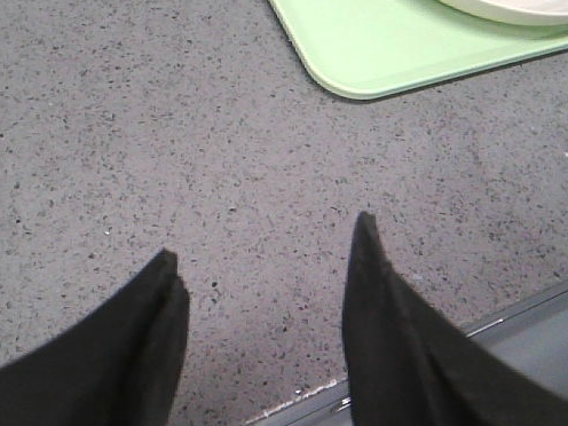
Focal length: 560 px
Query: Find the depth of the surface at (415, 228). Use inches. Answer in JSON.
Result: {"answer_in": 12.1}
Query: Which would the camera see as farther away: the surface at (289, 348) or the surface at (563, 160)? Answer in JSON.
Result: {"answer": "surface at (563, 160)"}
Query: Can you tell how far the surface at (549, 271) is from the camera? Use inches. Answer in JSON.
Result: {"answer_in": 12.1}
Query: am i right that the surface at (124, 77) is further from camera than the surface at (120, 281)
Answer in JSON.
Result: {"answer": true}
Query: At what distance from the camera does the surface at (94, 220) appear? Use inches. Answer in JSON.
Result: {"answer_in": 11.1}
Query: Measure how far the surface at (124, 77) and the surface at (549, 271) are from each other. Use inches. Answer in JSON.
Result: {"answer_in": 10.2}
